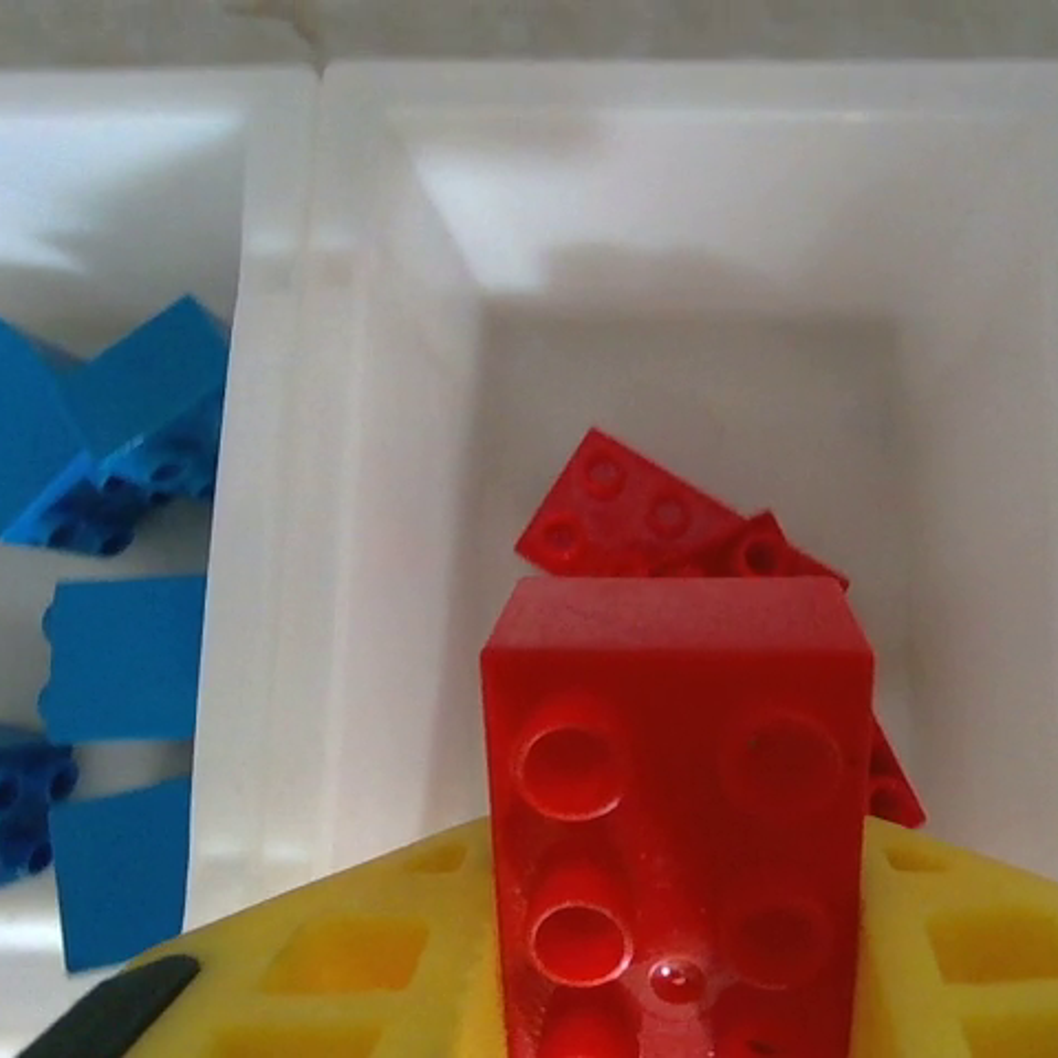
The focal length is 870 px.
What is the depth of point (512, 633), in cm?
6.9
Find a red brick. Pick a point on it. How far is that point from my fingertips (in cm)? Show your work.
Where the fingertips would meet: at (660, 865), depth ≈ 9.3 cm
Red brick: at (677, 752), depth ≈ 6.7 cm
Forward = object depth - fingertip depth = 6.7 - 9.3 = -2.6 cm
Right of the fingertips ≈ 0.1 cm
Down from the fingertips ≈ -1.9 cm
Straight-line distance = √(forward² + right² + down²) = √((-2.6)² + 0.1² + (-1.9)²) = 3.2 cm
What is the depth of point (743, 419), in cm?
20.4
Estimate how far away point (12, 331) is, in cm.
17.9
